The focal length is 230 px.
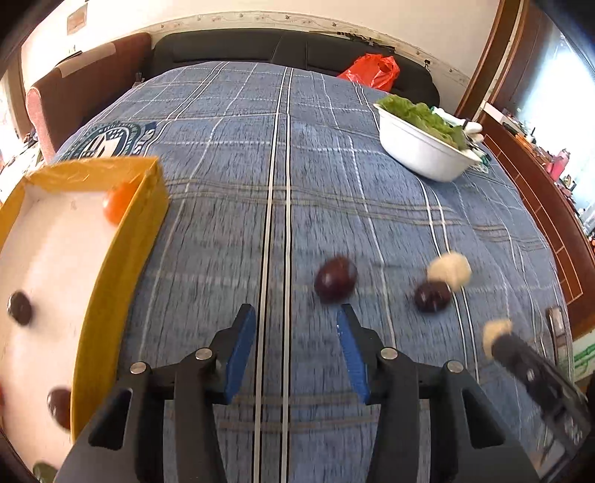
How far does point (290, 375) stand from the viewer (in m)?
0.113

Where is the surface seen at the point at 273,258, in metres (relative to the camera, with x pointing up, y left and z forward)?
(-0.005, 0.015, 0.152)

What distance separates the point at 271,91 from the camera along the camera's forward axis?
329 millimetres

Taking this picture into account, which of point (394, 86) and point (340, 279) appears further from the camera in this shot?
point (394, 86)

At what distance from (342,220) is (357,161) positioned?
0.086 meters

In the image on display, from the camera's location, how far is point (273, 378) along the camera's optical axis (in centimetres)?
11.1

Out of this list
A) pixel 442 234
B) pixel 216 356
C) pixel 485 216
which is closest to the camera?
pixel 216 356

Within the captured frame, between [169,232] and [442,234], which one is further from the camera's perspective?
[442,234]

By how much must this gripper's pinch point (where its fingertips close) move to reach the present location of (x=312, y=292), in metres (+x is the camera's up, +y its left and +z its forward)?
(0.008, -0.010, 0.012)

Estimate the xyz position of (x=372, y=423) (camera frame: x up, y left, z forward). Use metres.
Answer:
(-0.101, -0.044, 0.099)

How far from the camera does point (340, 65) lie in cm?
97.0

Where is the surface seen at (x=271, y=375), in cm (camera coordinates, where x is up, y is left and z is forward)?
(-6.9, 1.4, 11.1)

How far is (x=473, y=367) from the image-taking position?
0.124m

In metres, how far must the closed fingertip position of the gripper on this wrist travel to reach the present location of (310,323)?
0.012

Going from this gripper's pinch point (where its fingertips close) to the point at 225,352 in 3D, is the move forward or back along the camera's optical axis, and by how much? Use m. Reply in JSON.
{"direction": "back", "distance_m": 0.054}

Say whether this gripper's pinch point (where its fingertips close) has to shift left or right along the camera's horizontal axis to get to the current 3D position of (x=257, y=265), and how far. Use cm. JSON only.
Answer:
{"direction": "left", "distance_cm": 2.5}

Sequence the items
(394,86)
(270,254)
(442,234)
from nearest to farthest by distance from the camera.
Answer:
(270,254), (442,234), (394,86)

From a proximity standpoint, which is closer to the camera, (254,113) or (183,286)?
(183,286)

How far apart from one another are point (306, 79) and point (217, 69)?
0.652ft

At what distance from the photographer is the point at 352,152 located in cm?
22.7

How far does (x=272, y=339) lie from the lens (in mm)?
123

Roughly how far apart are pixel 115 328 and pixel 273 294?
0.099 meters

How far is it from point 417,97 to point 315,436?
1544 mm

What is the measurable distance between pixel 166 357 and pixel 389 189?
23.3 cm

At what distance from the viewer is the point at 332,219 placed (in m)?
0.177

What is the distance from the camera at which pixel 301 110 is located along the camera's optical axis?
29.6 centimetres

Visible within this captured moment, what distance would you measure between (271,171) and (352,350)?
0.543 feet
